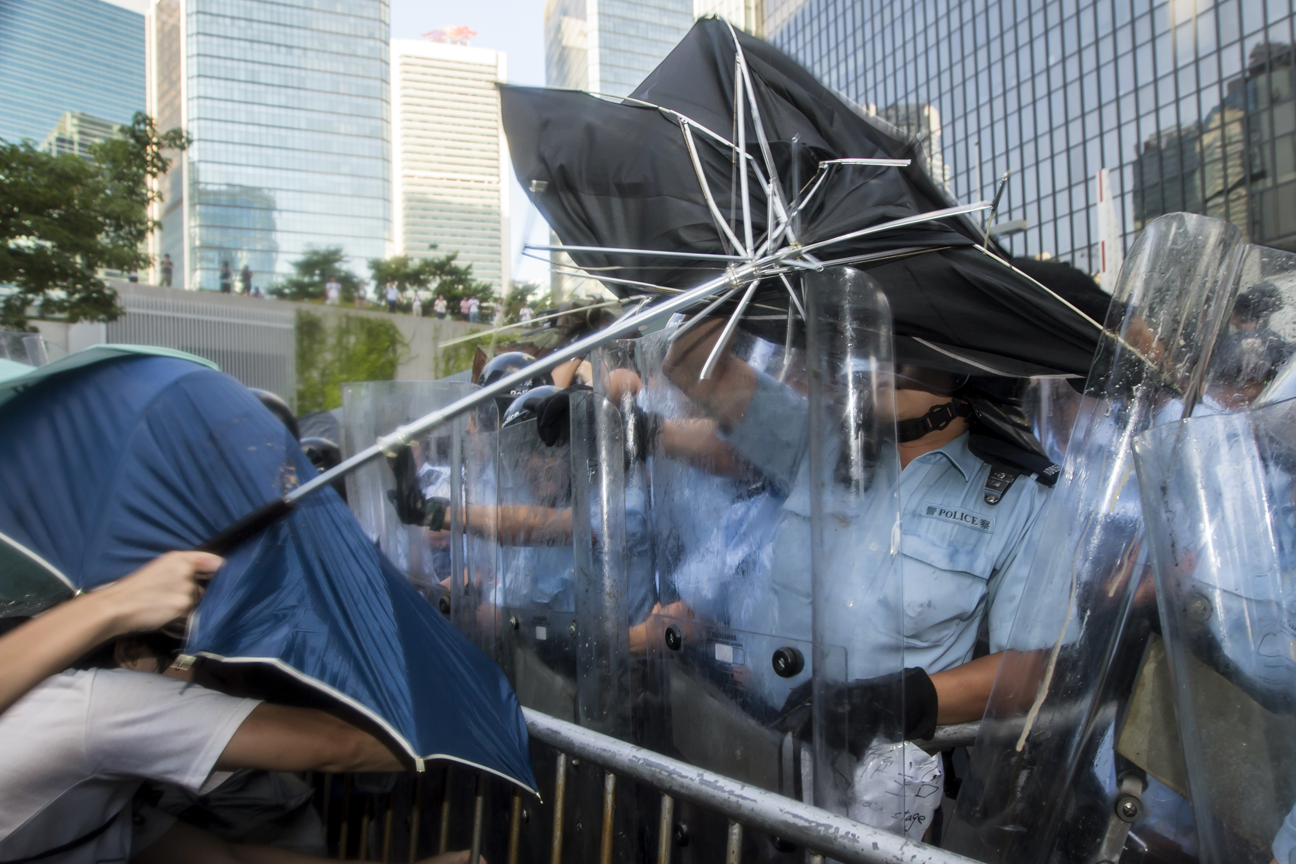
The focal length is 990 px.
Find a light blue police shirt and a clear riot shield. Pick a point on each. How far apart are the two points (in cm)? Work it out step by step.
Light blue police shirt: at (935, 542), depth ≈ 147.9 cm
Clear riot shield: at (766, 540), depth ≈ 136.2 cm
Difference in the image plane ≈ 26.6 cm
Depth difference = 147.9 - 136.2 = 11.7 cm
Distance = sqrt(difference in the image plane^2 + depth difference^2) = sqrt(26.6^2 + 11.7^2) = 29.1 cm
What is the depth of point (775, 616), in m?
1.322
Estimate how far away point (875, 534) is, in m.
1.146
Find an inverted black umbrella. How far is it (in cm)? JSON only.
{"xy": [756, 225], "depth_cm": 137.4}
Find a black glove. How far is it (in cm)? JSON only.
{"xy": [866, 710], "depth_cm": 114.1}
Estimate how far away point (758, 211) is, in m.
1.377
